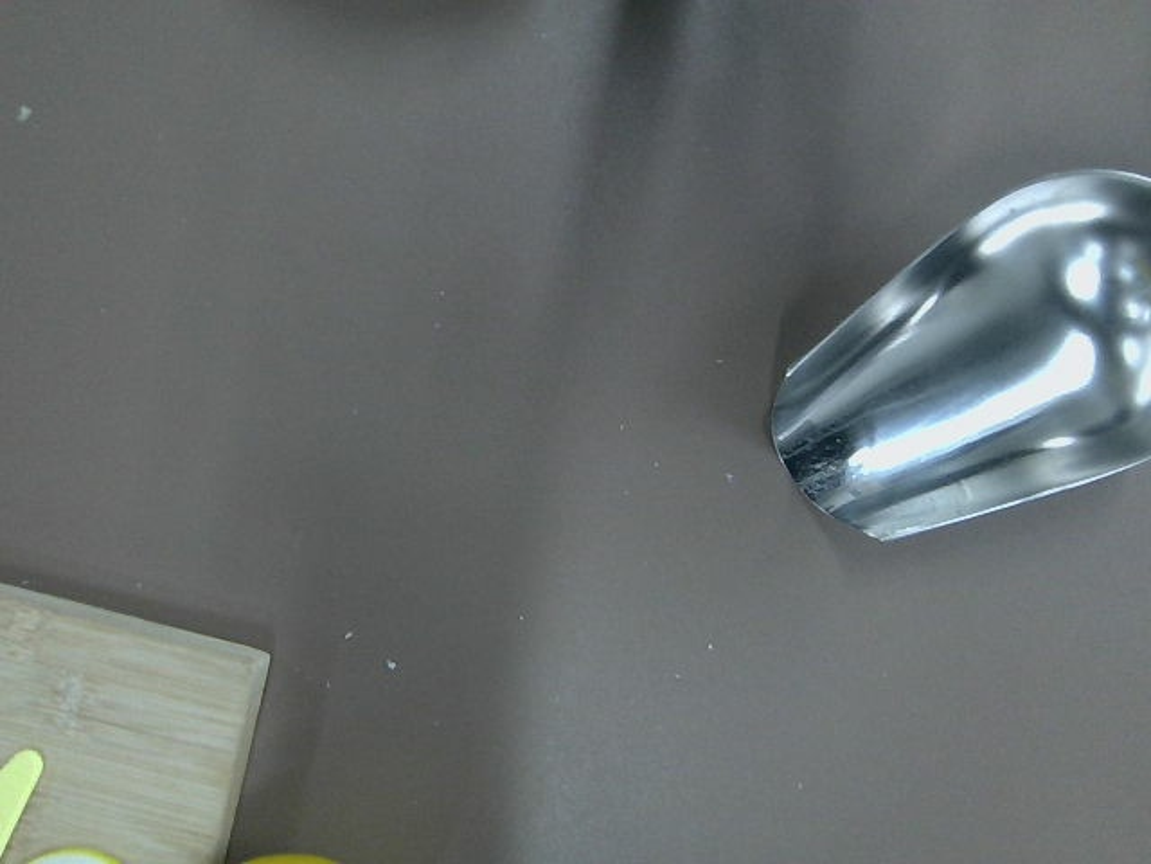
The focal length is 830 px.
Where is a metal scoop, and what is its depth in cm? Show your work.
Location: (972, 414)
Opposite edges: (939, 240), (1022, 502)
Span in pixels = √((1022 − 939)² + (502 − 240)²) = 275 px
True span ≈ 9.5 cm
Depth = focal length × true span / span in pixels = 830 × 9.5 / 275 = 28.7 cm
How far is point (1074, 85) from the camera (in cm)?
30.2
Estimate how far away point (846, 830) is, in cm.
30.4
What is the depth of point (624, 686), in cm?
30.6
